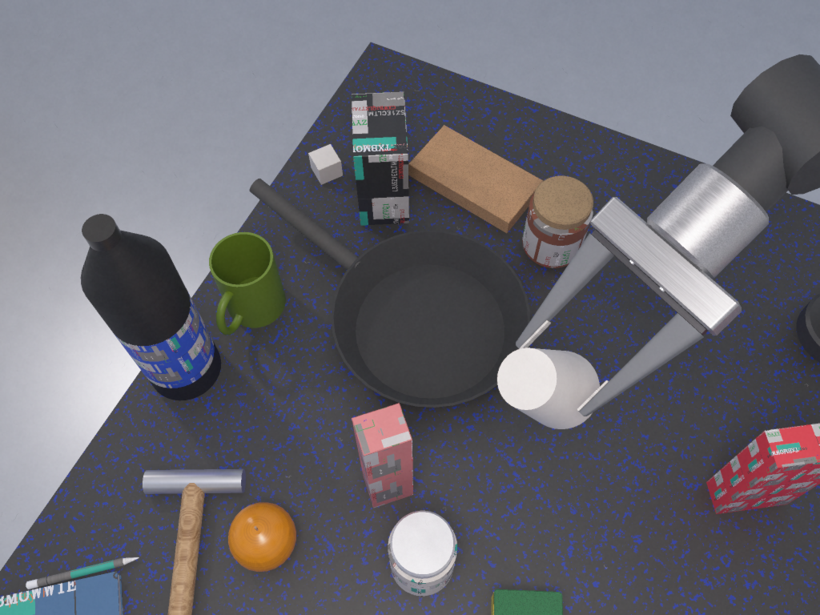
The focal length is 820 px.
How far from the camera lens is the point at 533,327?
2.353 ft

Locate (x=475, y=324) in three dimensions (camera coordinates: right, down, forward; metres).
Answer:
(0.082, 0.022, 1.031)

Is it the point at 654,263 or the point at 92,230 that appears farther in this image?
the point at 92,230

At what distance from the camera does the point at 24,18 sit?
7.302 ft

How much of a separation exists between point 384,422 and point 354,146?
0.368 m

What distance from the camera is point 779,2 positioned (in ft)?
7.324

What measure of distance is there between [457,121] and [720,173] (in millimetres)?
597

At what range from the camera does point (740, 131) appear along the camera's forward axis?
2.026 meters

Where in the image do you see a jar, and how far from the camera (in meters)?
(422, 552), 0.799 meters

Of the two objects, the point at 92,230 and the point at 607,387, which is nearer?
the point at 607,387

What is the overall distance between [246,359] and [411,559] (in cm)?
34.9

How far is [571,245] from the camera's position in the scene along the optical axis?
1.022 meters

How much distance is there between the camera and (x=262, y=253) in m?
1.006

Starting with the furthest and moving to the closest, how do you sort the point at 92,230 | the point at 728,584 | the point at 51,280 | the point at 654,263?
1. the point at 51,280
2. the point at 728,584
3. the point at 92,230
4. the point at 654,263

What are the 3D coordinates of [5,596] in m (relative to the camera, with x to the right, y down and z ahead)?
(-0.430, 0.308, 0.875)

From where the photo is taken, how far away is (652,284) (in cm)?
67.8

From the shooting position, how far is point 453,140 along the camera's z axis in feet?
3.737

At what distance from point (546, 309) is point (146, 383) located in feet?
1.747
